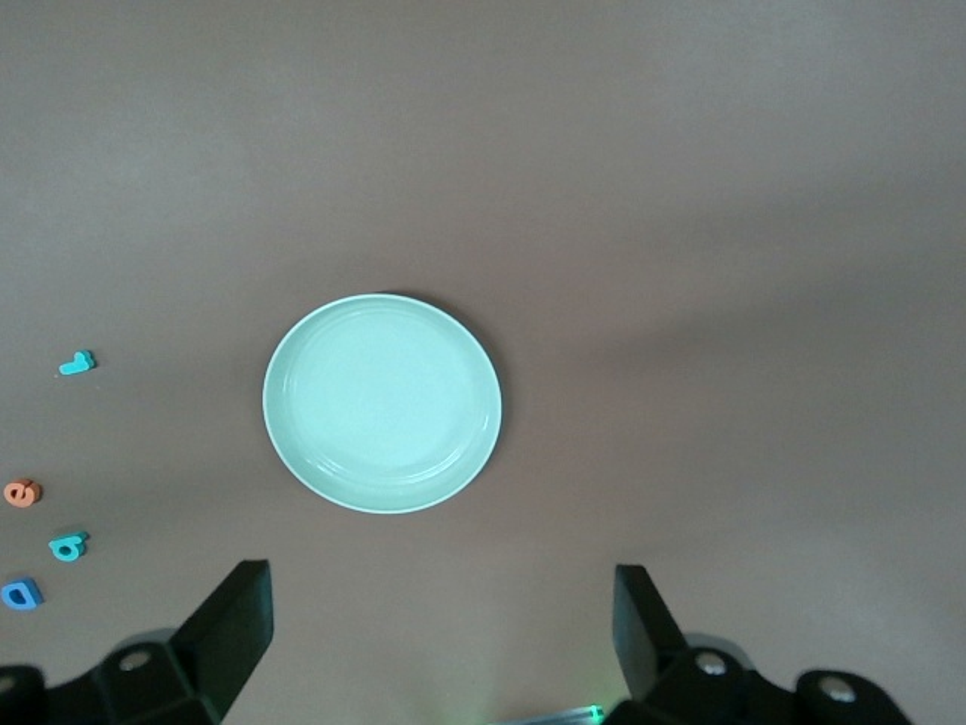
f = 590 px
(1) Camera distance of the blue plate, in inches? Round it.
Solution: 20 in
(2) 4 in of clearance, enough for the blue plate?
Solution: no
